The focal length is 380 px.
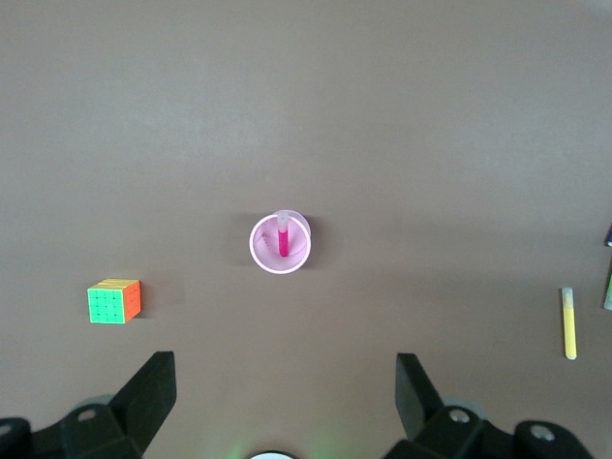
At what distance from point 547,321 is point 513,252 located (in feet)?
0.468

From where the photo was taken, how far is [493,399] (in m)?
0.677

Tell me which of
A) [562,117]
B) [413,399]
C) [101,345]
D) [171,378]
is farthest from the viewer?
[101,345]

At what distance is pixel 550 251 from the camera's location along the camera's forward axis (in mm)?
633

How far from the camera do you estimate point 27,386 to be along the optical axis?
0.720 m

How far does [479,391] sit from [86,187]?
0.795 metres

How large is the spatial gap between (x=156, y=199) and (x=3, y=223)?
28.5cm

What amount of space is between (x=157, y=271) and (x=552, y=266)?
2.274ft

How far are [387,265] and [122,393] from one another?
22.33 inches

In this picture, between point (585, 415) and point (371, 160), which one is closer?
point (371, 160)

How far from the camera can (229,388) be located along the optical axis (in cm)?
70.1

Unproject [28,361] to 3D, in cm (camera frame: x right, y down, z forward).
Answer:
(-52.9, 25.3, 71.2)

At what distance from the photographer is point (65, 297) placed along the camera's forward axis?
0.688 metres

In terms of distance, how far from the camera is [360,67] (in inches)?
23.73

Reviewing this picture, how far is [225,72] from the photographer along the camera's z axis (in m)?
0.615

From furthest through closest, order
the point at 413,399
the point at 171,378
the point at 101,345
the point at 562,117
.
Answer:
the point at 101,345 → the point at 562,117 → the point at 171,378 → the point at 413,399

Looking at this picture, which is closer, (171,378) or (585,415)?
(171,378)

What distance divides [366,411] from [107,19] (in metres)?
0.811

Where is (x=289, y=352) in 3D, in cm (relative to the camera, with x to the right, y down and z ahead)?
(-3.1, 22.6, 68.4)

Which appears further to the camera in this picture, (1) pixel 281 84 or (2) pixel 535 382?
(2) pixel 535 382

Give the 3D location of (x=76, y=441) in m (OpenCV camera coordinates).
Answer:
(-0.060, 0.055, 0.097)

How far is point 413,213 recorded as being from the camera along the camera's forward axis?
634mm

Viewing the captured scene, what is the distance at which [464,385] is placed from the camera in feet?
2.219
